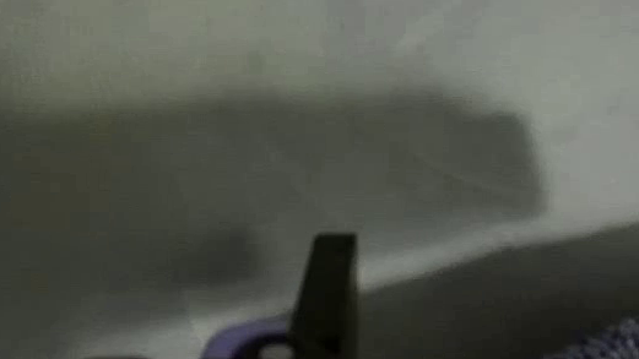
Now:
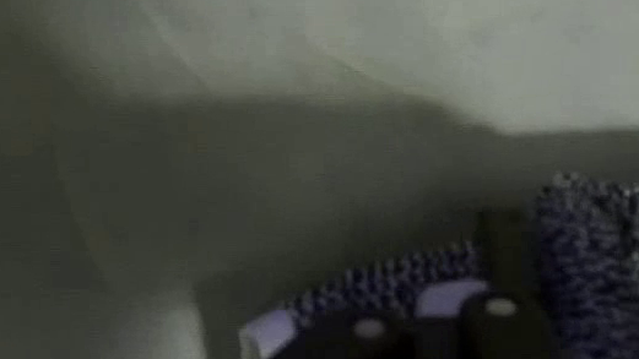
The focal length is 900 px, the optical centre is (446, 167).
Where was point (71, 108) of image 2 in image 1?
[195, 247]
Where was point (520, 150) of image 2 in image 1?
[604, 241]
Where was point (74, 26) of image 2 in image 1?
[192, 164]
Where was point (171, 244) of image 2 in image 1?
out of view
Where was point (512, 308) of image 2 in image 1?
on the gripper
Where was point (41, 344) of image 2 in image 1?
out of view
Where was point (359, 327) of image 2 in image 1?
on the gripper
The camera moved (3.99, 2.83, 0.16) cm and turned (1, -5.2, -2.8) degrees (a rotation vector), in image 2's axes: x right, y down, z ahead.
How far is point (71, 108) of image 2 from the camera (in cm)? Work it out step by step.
In image 1: (195, 247)
Lens distortion: small
With the camera's turn undone = (195, 247) rotated by (-1, 5.2, 2.8) degrees = (277, 251)
Shift in x = 277 − 71 = 206 px
Pixels from centre = 277 − 446 = -169 px
Depth = (focal length × move right − pixels from centre × move ahead) ÷ shift = (900 × 3.99 − (-169) × 0.16) ÷ 206 = (3591 − (-27.04)) ÷ 206 = 3618.04 ÷ 206 = 17.6 cm
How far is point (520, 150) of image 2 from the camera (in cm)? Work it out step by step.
In image 1: (604, 241)
Lens distortion: small
With the camera's turn undone = (604, 241) rotated by (-1, 5.2, 2.8) degrees = (686, 268)
Shift in x = 686 − 520 = 166 px
Pixels from centre = 686 − 446 = 240 px
Depth = (focal length × move right − pixels from centre × move ahead) ÷ shift = (900 × 3.99 − 240 × 0.16) ÷ 166 = (3591 − 38.4) ÷ 166 = 3552.6 ÷ 166 = 21.4 cm
